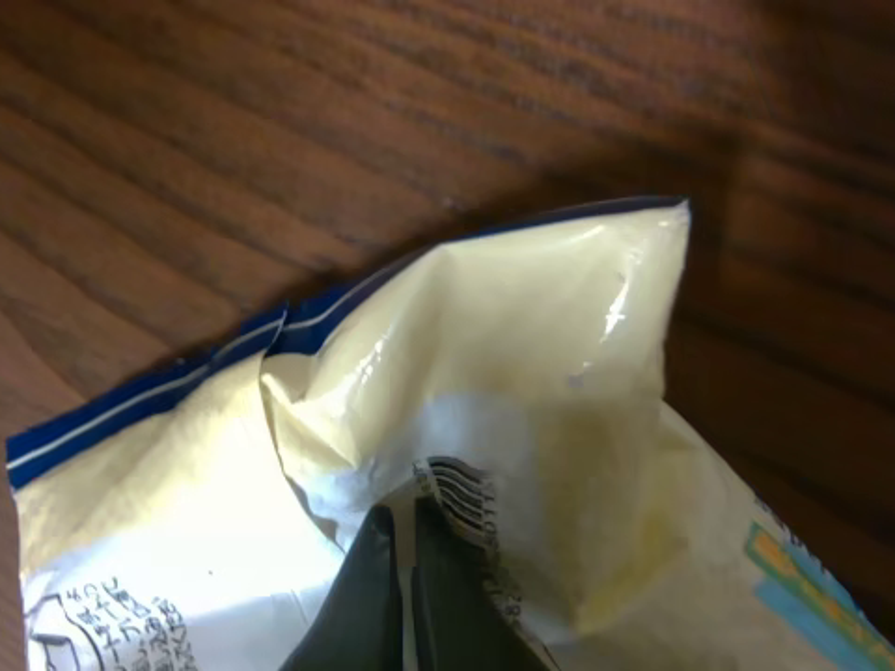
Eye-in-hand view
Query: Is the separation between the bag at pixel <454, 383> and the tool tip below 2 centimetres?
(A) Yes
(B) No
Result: (B)
